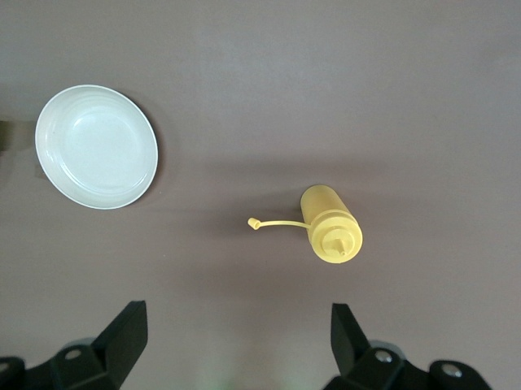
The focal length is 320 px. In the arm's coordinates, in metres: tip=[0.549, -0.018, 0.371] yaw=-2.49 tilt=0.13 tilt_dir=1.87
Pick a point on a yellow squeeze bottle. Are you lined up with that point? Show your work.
Yellow squeeze bottle: pixel (329, 227)
Spot straight below the gripper: (263, 180)
Error right in the picture ≈ 0.078 m
Error up in the picture ≈ -0.021 m
Picture right, in the arm's axes = (cos(yaw), sin(yaw)) = (cos(-2.49), sin(-2.49)) = (-0.795, -0.606)
Picture up, in the arm's axes = (-sin(yaw), cos(yaw)) = (0.606, -0.795)
Move = error right * picture right + error up * picture up = 0.078 * (-0.795, -0.606) + (-0.021) * (0.606, -0.795) = (-0.075, -0.031) m
Target = tip + move = (0.549, -0.018) + (-0.075, -0.031) = (0.474, -0.049) m
Distance to move = sqrt((-0.075)^2 + (-0.031)^2) = 0.081 m
Lined up (within 0.02 m)? 0.081 >= 0.02, so no
